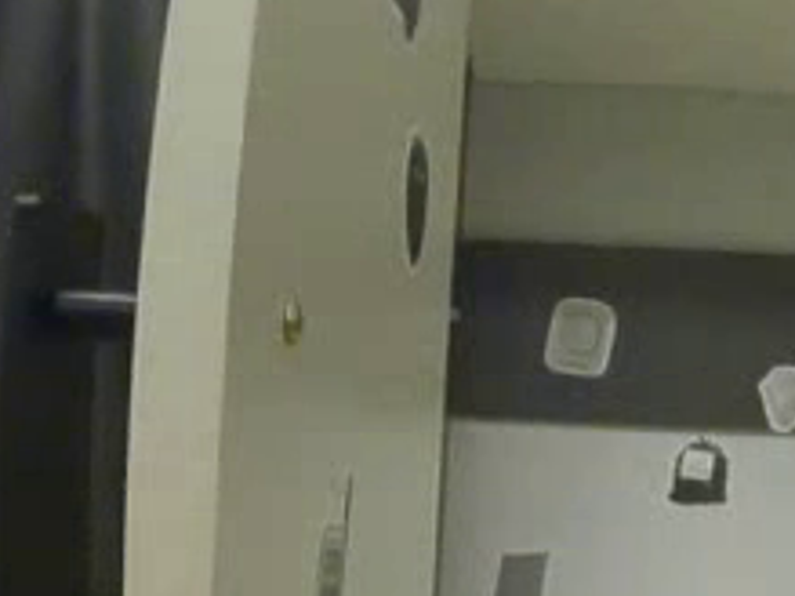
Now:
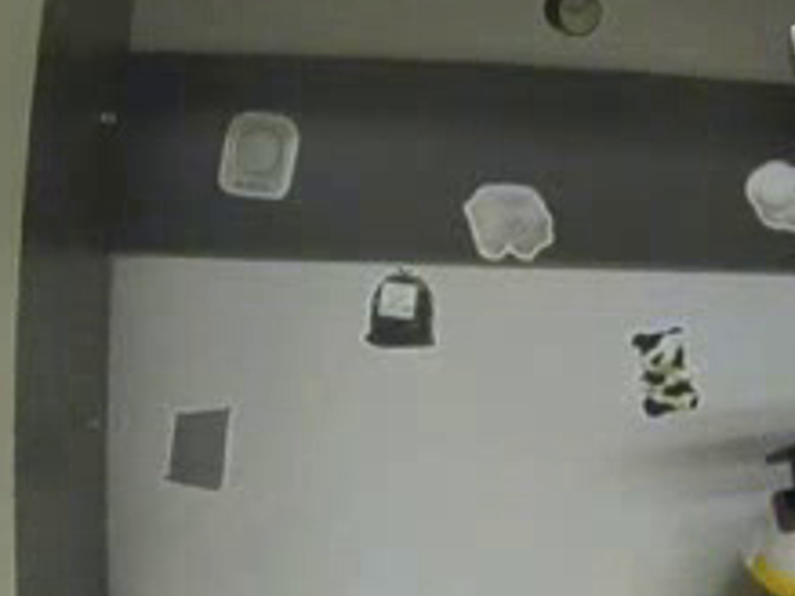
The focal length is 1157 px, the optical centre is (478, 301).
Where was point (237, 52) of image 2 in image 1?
[559, 241]
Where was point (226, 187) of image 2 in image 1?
[551, 364]
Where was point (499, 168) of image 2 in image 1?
[790, 349]
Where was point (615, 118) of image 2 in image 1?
out of view
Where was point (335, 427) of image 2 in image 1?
[637, 570]
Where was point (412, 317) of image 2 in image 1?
[708, 479]
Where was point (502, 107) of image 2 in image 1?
out of view
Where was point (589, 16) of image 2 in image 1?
out of view
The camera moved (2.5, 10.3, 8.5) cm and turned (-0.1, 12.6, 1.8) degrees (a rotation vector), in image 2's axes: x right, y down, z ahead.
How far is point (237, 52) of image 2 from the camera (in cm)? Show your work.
Match in image 1: (559, 241)
Lens distortion: too large to triangulate
Estimated depth ≈ 55.7 cm
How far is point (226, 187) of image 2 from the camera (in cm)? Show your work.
Match in image 1: (551, 364)
Lens distortion: too large to triangulate
Estimated depth ≈ 55.3 cm
